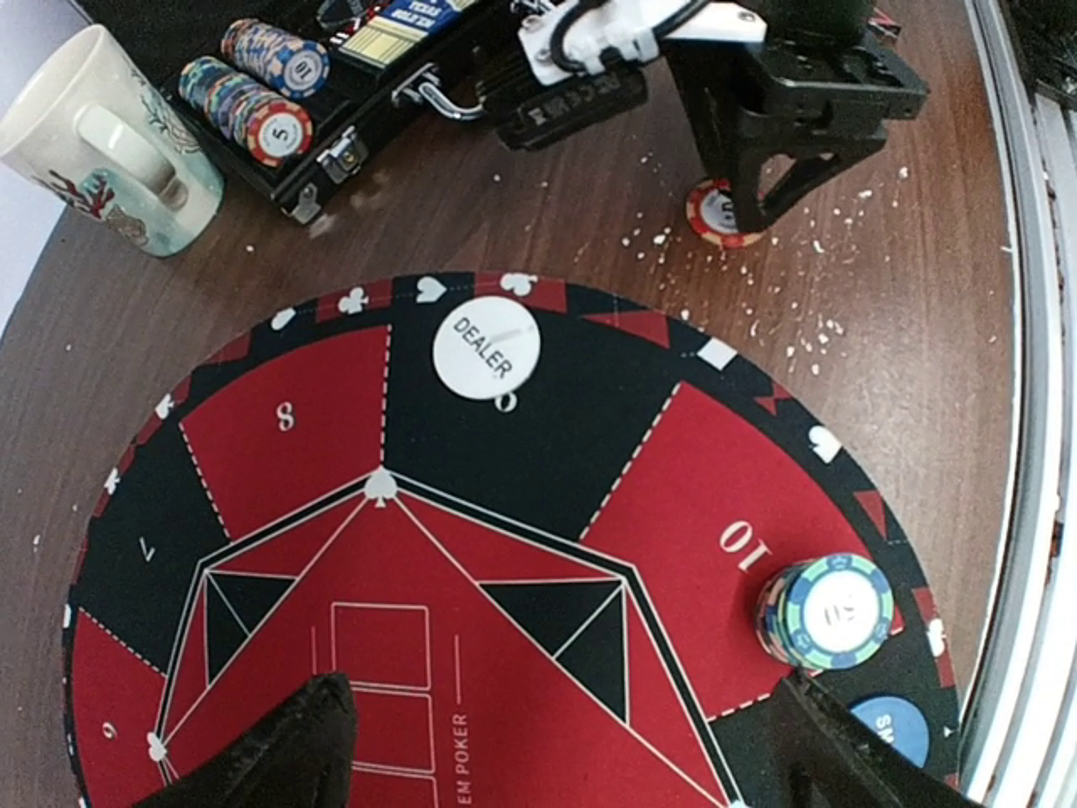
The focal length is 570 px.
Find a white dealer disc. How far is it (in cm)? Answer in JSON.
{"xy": [488, 344], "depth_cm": 24.1}
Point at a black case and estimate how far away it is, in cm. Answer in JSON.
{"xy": [357, 110], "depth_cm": 26.0}
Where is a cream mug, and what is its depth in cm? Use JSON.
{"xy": [140, 164], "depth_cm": 19.5}
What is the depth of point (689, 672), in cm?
19.8
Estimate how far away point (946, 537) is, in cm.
19.6
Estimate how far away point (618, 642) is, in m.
0.20
